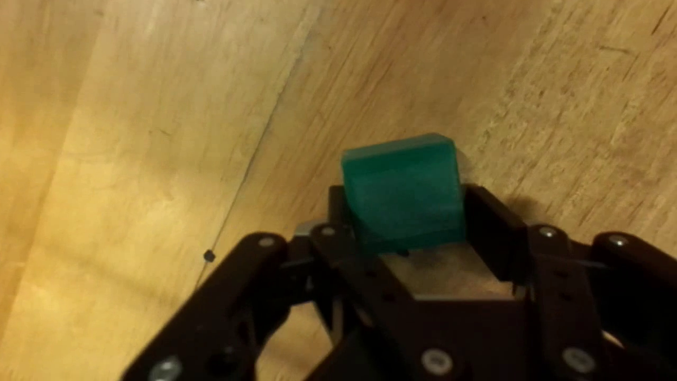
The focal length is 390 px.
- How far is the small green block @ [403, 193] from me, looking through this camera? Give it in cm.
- Depth: 14.3 cm.
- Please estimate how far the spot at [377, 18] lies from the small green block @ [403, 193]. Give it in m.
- Approximately 0.075 m.
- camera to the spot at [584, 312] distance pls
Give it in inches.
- Its depth is about 3.2 in.
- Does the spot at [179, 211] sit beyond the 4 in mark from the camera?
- yes
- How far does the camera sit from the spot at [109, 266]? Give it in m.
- Its depth is about 0.190 m.
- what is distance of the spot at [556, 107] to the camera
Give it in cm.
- 16.2 cm.
